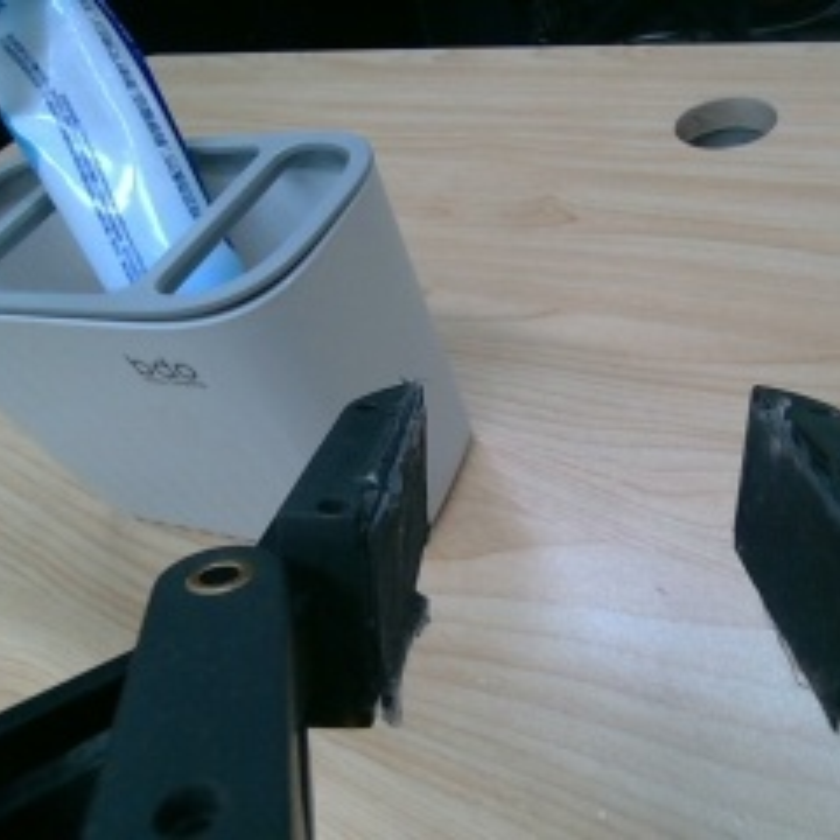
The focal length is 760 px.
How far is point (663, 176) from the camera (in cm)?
36.0
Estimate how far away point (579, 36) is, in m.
1.751
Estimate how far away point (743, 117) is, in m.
0.395
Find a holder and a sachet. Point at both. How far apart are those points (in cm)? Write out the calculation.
Holder: pixel (218, 376), depth ≈ 18.0 cm
Sachet: pixel (89, 120), depth ≈ 20.7 cm
Difference in the image plane ≈ 8.5 cm
Depth difference = 20.7 - 18.0 = 2.7 cm
Distance = sqrt(difference in the image plane^2 + depth difference^2) = sqrt(8.5^2 + 2.7^2) = 8.9 cm
